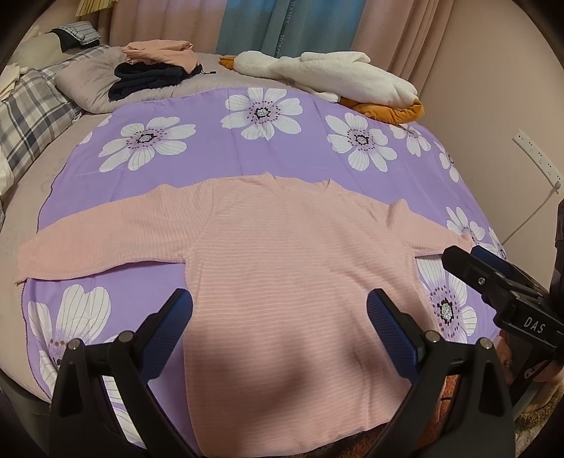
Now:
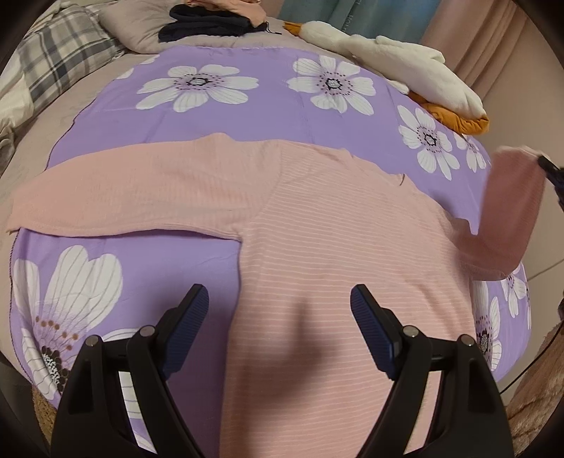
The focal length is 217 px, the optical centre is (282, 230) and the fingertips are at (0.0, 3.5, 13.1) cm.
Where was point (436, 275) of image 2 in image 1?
[365, 260]
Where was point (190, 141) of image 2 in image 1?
[143, 194]
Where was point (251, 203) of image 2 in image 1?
[190, 234]
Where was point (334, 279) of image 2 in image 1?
[259, 279]
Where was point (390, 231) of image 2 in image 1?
[312, 232]
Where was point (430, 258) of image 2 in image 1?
[359, 247]
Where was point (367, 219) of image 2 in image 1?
[290, 228]
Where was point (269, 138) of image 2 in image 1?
[203, 179]
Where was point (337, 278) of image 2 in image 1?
[261, 277]
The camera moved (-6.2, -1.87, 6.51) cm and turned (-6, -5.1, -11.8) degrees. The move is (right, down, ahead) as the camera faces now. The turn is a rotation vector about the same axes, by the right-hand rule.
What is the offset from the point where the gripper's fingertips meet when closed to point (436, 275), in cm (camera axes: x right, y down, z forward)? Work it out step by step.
Match in image 1: (365, 260)
Lens distortion: too large to triangulate
Depth by eye ≈ 22.7 cm
Right of the camera ≈ 20.1 cm
Down from the camera ≈ 5.9 cm
From the fingertips = (right, down, depth) - fingertips = (20.1, 5.9, 22.7) - (0.0, 3.5, 13.1) = (20.1, 2.4, 9.6) cm
If I closed now, would that point be between the fingertips? no
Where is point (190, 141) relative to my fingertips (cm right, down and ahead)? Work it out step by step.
Match in image 1: (143, 194)
Lens distortion: too large to triangulate
Depth by eye ≈ 23.4 cm
Right of the camera ≈ -11.4 cm
Down from the camera ≈ -11.1 cm
From the fingertips = (right, down, depth) - fingertips = (-11.4, -11.1, 23.4) - (0.0, 3.5, 13.1) = (-11.4, -14.6, 10.3) cm
If I closed now, would that point be between the fingertips? no
